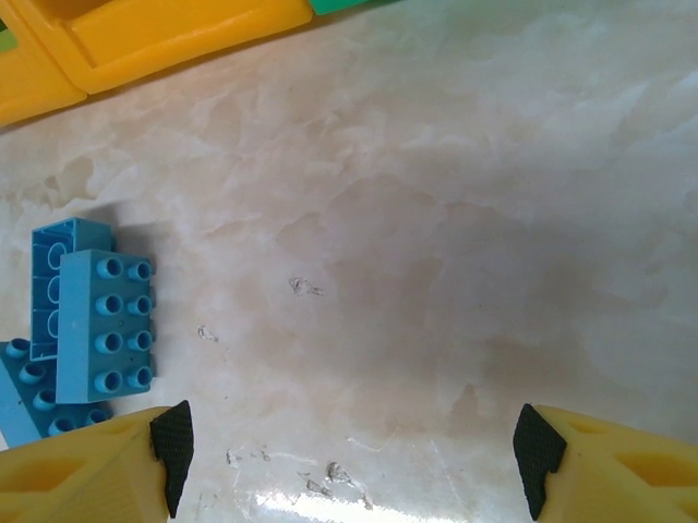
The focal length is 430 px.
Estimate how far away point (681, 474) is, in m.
0.07
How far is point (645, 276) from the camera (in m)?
0.13
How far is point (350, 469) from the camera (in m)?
0.16
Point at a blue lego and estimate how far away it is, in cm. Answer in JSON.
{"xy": [33, 416], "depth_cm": 18.3}
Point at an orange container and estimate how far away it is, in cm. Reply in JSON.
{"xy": [107, 43], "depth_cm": 17.8}
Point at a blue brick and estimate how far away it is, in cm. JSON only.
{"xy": [105, 335], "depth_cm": 17.6}
